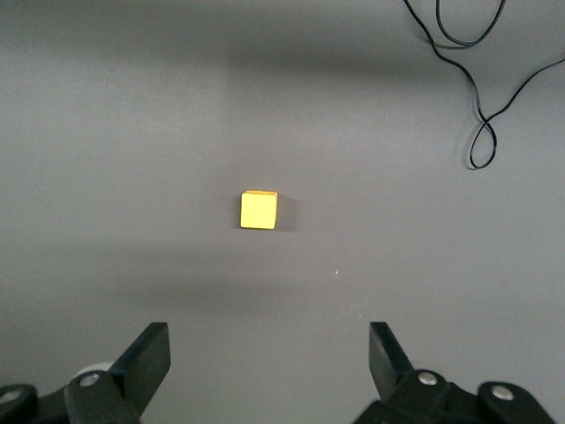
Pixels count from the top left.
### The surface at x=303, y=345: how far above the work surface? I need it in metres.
0.000

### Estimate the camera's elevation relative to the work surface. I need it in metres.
0.542

